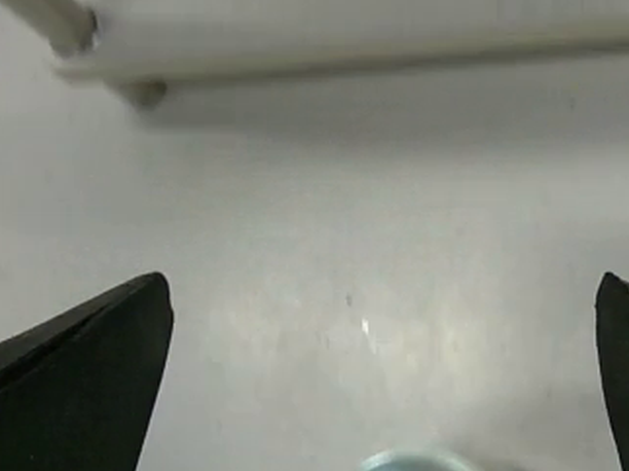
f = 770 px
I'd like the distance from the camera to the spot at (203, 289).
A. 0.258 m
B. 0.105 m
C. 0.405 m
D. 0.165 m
C. 0.405 m
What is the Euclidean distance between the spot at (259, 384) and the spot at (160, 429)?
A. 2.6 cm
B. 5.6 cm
B. 5.6 cm
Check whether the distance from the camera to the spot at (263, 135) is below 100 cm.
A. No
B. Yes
B. Yes
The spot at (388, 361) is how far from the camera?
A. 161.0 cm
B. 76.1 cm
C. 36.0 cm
C. 36.0 cm
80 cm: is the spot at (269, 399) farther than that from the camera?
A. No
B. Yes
A. No
